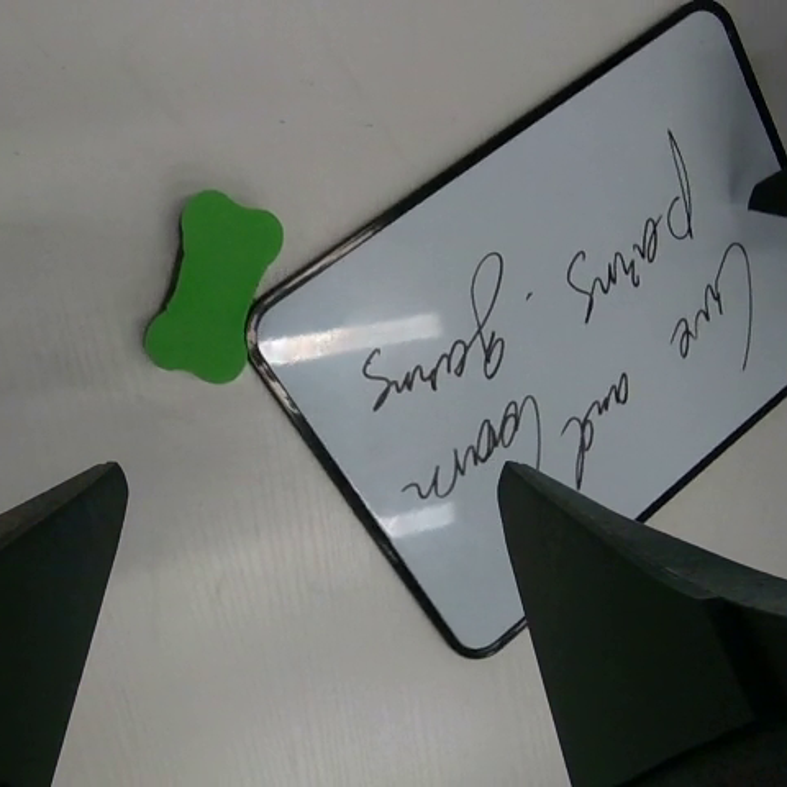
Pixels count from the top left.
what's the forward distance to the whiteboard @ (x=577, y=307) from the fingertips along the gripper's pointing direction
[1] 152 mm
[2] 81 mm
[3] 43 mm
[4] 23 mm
[1] 152 mm
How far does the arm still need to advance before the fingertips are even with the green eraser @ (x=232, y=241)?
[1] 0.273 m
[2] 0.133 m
[2] 0.133 m
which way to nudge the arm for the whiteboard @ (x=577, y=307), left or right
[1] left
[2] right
[2] right
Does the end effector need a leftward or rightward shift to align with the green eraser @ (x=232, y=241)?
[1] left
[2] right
[1] left
